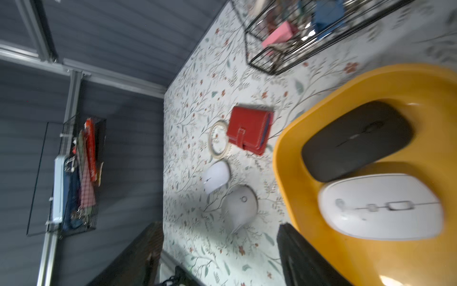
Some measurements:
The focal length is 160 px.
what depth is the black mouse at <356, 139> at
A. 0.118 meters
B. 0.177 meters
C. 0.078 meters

B

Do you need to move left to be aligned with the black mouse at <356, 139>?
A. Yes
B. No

B

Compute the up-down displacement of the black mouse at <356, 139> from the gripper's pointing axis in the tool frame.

Up by 0.009 meters.

